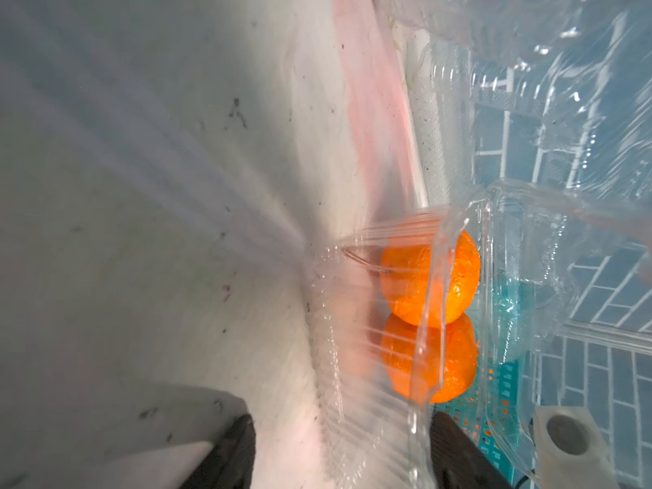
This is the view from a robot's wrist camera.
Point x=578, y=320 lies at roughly 0.615 metres from the camera.
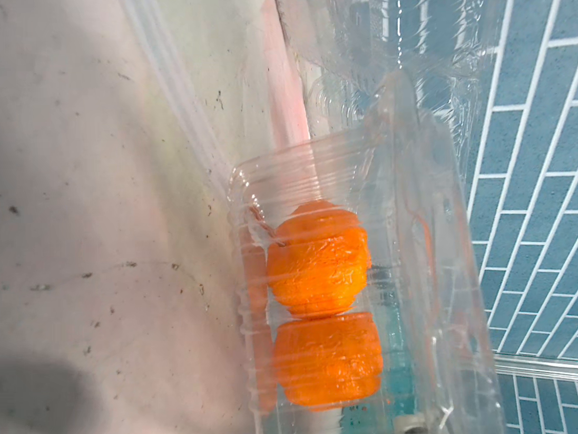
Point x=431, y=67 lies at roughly 0.430 metres from the camera.
